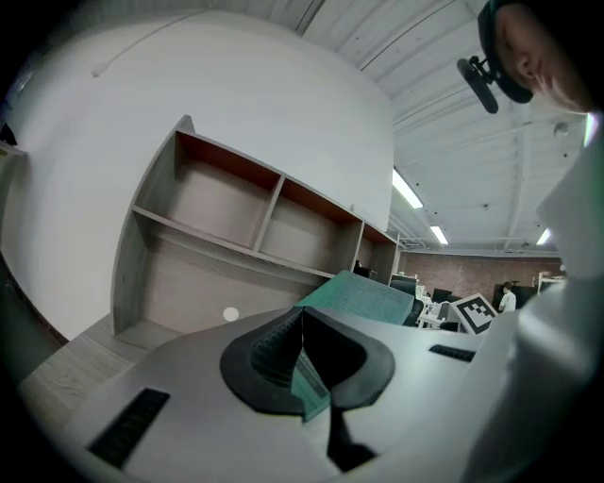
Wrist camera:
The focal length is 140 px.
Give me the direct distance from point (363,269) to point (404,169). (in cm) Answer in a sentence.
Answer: The Euclidean distance from point (363,269) to point (404,169) measures 237 centimeters.
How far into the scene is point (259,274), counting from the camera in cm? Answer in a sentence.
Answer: From the lens, point (259,274) is about 44 centimeters away.
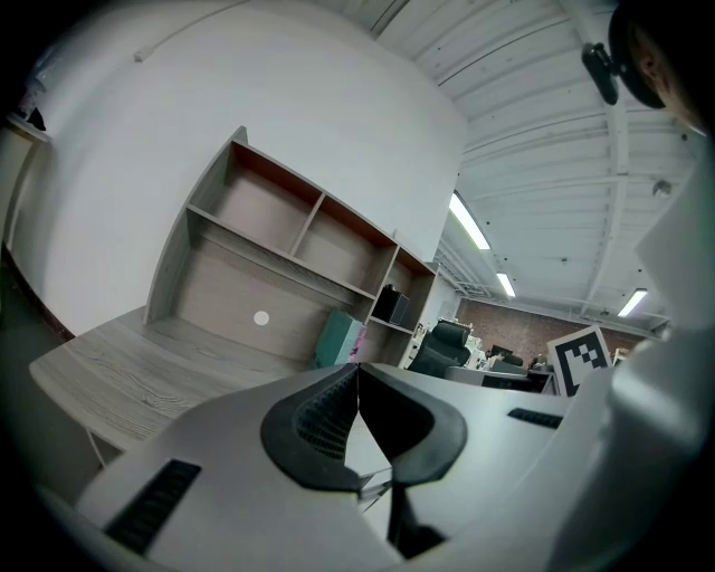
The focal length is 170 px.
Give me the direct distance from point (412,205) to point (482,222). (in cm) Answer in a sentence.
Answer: The Euclidean distance from point (412,205) to point (482,222) measures 236 centimeters.
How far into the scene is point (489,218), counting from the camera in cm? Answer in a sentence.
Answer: From the lens, point (489,218) is about 207 centimeters away.
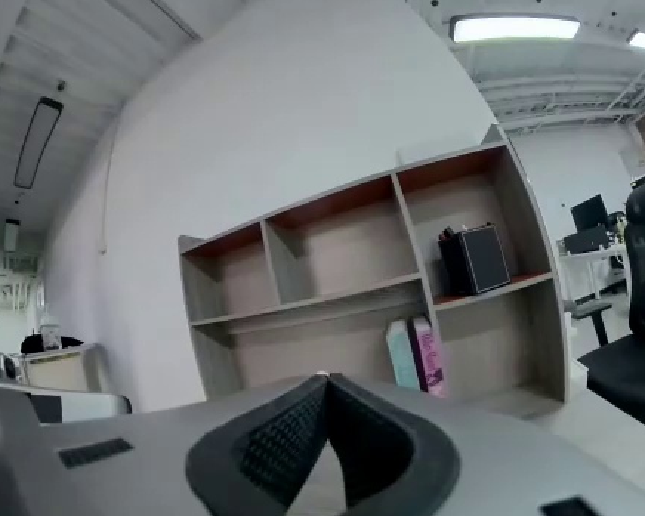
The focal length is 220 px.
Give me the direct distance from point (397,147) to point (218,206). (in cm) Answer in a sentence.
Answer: The Euclidean distance from point (397,147) to point (218,206) measures 61 centimeters.
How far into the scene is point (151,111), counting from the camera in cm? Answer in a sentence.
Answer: From the lens, point (151,111) is about 106 centimeters away.
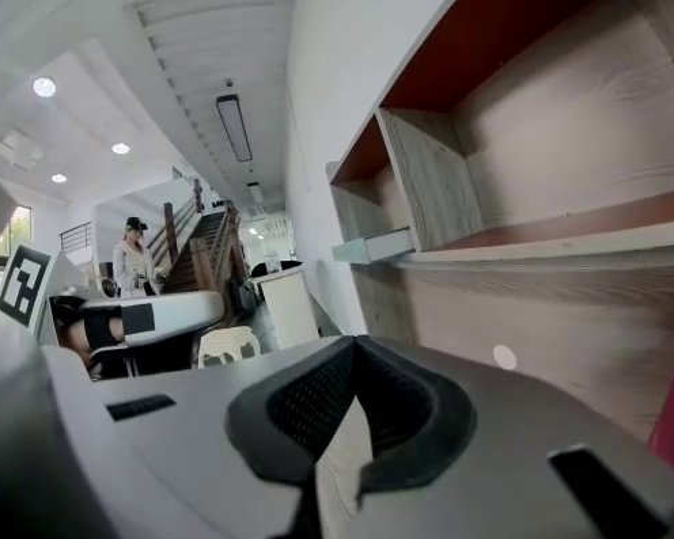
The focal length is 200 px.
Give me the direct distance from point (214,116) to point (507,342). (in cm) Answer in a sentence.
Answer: The Euclidean distance from point (214,116) to point (507,342) measures 286 centimeters.
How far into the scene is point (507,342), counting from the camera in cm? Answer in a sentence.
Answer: From the lens, point (507,342) is about 27 centimeters away.
